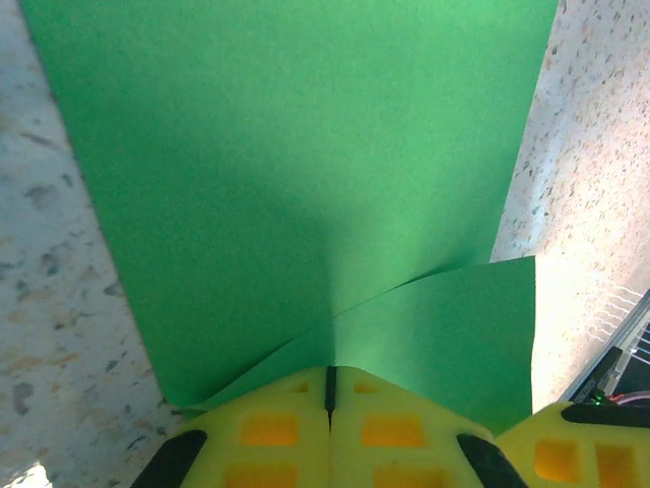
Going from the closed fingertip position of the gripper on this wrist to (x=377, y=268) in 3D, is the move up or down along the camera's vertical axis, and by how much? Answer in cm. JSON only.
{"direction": "up", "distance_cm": 2.8}

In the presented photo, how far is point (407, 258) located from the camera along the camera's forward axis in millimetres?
96

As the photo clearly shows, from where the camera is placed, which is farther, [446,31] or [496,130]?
[496,130]

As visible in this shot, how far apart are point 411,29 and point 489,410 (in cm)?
11.2

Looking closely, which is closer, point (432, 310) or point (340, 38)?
point (340, 38)

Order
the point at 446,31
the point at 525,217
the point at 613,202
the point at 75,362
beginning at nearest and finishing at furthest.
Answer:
the point at 75,362 → the point at 446,31 → the point at 525,217 → the point at 613,202

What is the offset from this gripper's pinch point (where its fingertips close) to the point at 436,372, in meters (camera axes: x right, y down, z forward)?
(0.031, 0.003, 0.022)

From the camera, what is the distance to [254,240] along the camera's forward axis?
0.213 feet

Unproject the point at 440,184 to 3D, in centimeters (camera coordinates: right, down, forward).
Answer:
(2.7, -1.4, 9.3)

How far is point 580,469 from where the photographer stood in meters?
0.092

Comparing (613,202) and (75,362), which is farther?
(613,202)

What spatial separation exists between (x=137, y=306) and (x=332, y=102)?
4.3cm

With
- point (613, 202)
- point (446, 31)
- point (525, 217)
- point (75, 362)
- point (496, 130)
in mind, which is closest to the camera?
point (75, 362)

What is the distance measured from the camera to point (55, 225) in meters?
0.046

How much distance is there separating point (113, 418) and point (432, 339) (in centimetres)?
7.9

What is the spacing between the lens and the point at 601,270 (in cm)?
25.5

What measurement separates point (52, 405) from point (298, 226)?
0.044 m

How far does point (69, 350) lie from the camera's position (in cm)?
5.3

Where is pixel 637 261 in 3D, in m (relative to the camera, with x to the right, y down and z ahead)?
(0.268, 0.016, 0.335)

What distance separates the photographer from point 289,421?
6.9 cm

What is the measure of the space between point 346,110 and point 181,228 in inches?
1.31

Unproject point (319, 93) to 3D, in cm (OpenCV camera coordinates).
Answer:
(-0.1, -2.4, 6.2)

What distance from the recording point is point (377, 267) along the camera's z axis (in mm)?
90

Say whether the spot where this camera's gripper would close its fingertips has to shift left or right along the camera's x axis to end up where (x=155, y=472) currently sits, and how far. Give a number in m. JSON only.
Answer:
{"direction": "left", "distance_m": 0.024}

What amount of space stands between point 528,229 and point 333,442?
4.55 inches

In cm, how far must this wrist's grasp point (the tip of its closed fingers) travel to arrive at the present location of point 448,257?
4.8

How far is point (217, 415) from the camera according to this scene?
0.068 metres
